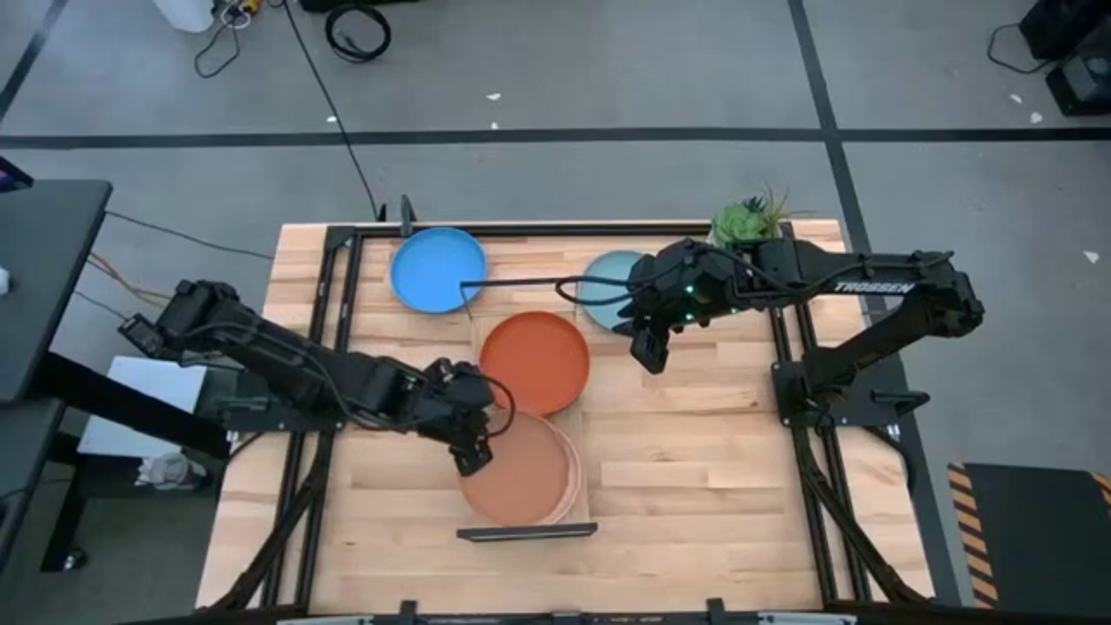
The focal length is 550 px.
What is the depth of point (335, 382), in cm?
66.4
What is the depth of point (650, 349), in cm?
69.7
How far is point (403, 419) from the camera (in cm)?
69.0
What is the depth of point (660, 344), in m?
0.714
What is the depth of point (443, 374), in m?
0.842
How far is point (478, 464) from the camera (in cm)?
77.7
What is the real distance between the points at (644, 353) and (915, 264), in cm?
32.6
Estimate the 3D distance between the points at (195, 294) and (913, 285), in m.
0.856
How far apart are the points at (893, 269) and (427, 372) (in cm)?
64.2
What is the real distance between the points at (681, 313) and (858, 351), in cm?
32.3
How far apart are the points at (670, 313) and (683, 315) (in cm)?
1.7
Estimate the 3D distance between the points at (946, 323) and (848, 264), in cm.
15.7
